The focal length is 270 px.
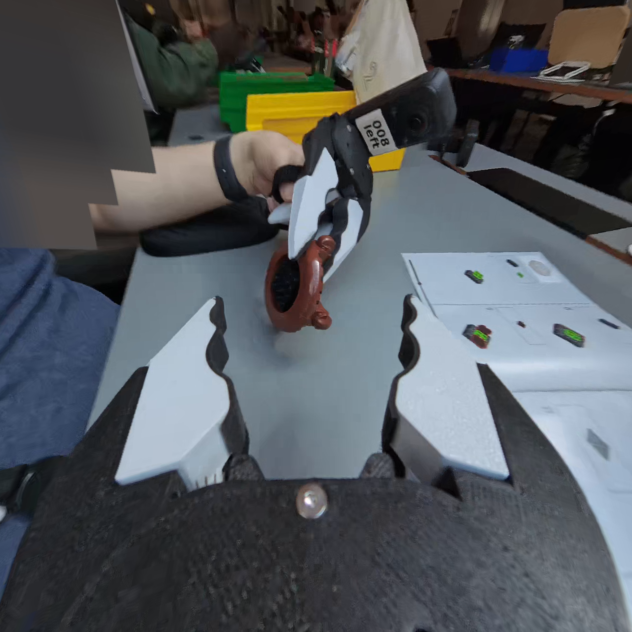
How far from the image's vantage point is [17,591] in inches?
1.69

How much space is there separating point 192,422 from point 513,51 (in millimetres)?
2702

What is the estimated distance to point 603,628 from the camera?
40 mm

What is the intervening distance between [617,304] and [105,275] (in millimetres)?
679

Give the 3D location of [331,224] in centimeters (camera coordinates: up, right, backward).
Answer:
(8.6, 1.4, -25.0)

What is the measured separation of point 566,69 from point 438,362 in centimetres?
240.1

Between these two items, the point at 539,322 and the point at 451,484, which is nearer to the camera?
the point at 451,484

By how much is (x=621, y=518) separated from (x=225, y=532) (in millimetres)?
232

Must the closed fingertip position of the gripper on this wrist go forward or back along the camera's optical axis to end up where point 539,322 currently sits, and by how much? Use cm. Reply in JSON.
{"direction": "forward", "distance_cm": 9.9}

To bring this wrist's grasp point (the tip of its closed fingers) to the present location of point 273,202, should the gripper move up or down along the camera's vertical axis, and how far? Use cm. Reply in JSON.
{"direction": "up", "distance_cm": 10.6}

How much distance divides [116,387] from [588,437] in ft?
1.157

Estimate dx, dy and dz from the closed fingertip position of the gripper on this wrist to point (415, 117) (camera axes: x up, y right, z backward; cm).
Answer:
(14.7, 8.2, -6.1)

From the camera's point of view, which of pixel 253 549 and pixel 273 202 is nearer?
pixel 253 549

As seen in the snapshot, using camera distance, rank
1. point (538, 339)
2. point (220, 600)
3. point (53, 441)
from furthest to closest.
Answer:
1. point (538, 339)
2. point (53, 441)
3. point (220, 600)

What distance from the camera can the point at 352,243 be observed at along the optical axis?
9.30 inches

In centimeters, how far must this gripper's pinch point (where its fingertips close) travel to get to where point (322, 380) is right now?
9.3

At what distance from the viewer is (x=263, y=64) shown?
1.648 metres

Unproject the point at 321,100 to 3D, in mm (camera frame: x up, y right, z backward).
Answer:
(475, 12, -586)

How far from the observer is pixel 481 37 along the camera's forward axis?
15.288ft

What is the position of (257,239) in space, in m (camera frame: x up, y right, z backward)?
(0.102, -0.078, -0.354)

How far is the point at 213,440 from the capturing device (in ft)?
0.218

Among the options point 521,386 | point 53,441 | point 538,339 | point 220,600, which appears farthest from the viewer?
point 538,339

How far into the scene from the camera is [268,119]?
0.413m

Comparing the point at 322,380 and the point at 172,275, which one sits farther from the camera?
the point at 172,275

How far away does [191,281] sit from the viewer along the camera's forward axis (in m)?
0.305

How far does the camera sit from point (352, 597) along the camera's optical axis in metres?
0.039

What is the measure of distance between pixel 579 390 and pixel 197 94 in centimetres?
116.8
